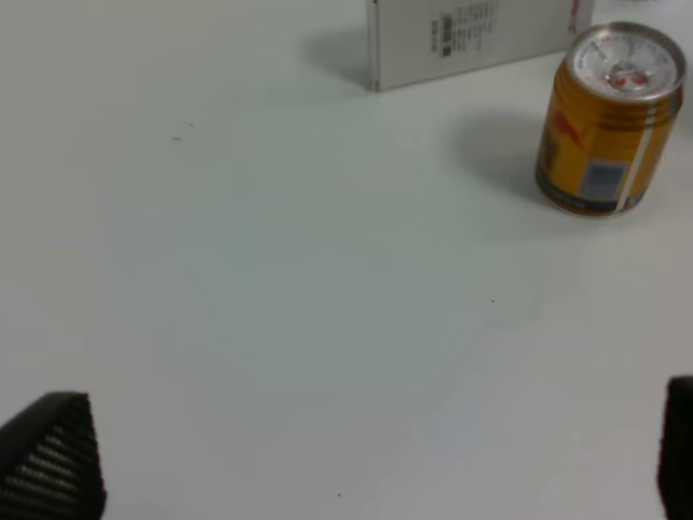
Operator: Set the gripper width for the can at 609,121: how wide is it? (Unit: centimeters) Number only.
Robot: 6.0
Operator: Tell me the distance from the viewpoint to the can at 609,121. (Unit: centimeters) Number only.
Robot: 38.9
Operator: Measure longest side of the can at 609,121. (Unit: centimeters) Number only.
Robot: 10.2
